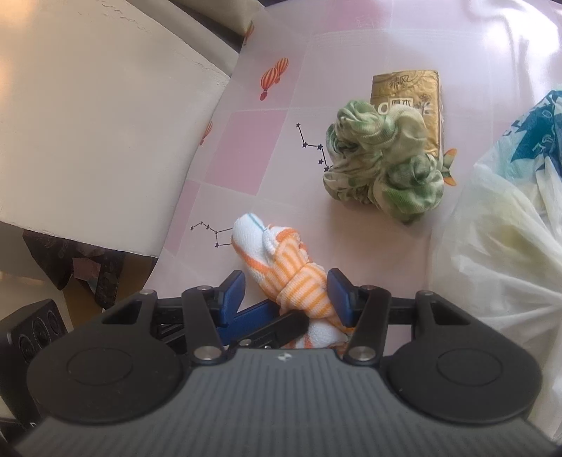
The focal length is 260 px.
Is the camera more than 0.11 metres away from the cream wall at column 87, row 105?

Yes.

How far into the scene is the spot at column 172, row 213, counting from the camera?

Around 0.313 metres.

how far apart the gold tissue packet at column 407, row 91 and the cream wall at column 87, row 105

Around 0.301 metres.

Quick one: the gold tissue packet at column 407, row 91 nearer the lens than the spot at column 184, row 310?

No.

